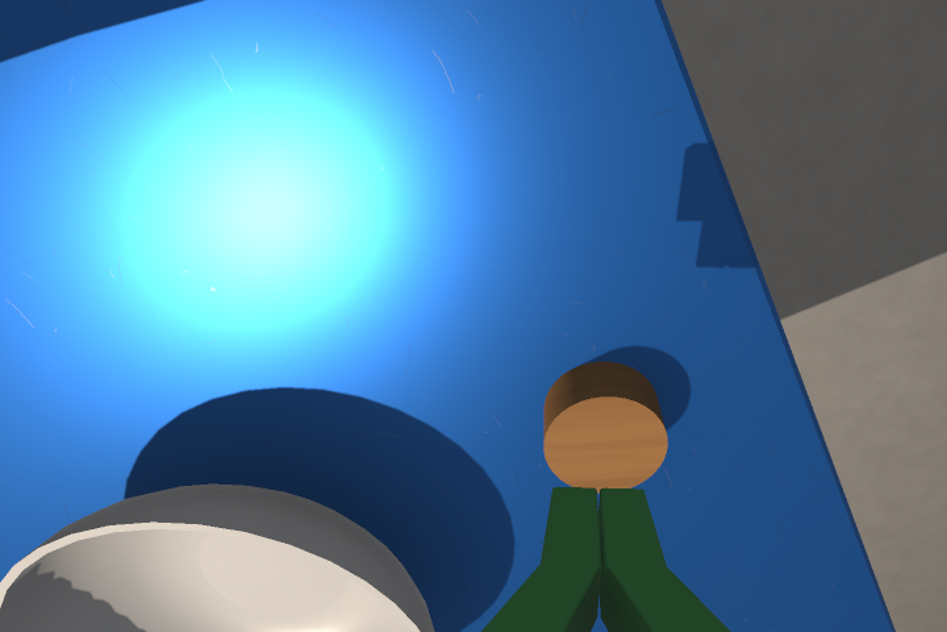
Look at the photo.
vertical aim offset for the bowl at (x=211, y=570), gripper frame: Down: 12.3 cm.
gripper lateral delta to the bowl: Left: 16.0 cm.
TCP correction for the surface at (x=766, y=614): Right: 9.0 cm; down: 16.0 cm.
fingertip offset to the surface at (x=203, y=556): Left: 16.1 cm; down: 11.4 cm; forward: 7.9 cm.
